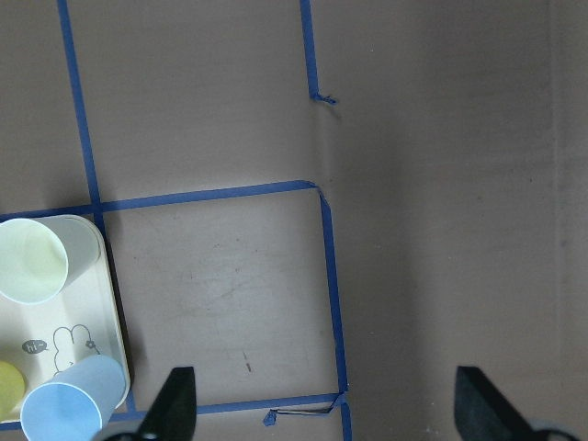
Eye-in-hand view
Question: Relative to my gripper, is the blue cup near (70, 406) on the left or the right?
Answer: left

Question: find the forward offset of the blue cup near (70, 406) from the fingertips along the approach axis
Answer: 27.3 centimeters

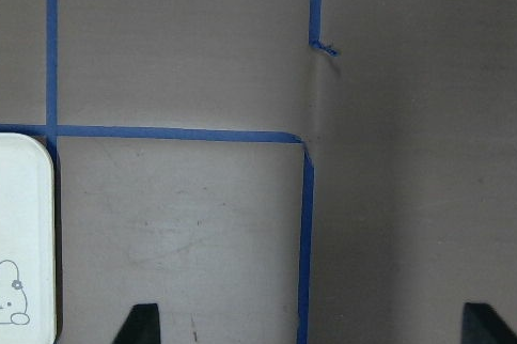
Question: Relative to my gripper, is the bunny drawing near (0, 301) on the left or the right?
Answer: left

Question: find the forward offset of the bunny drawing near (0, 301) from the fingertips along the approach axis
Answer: 29.9 centimeters

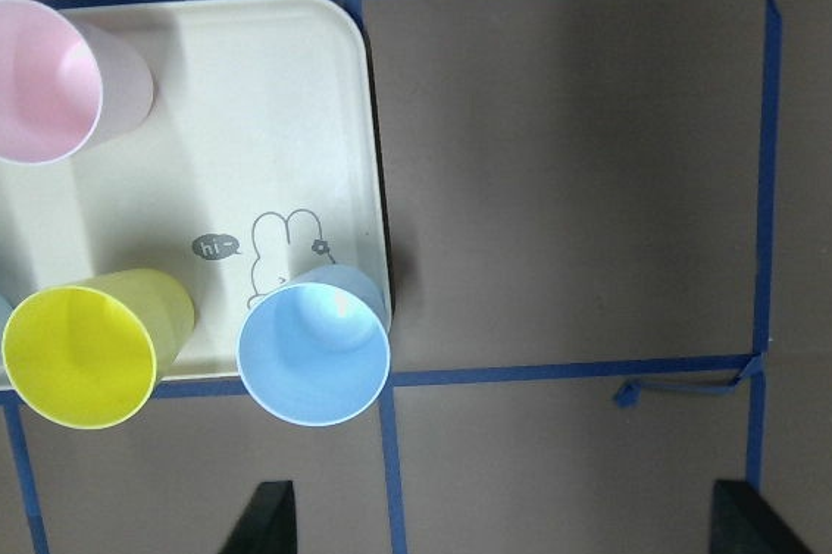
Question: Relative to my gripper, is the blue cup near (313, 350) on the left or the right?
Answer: left

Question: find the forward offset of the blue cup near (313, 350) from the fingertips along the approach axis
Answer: 25.2 centimeters

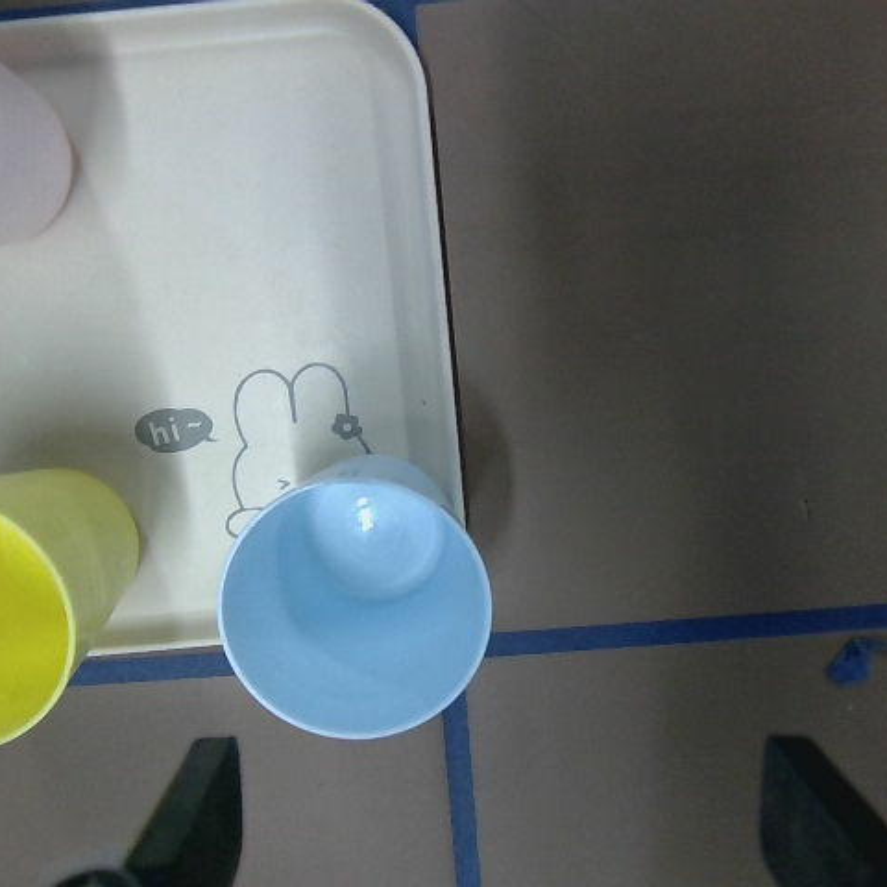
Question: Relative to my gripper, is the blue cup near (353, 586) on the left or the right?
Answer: left

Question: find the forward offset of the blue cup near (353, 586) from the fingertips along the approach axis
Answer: 16.3 centimeters

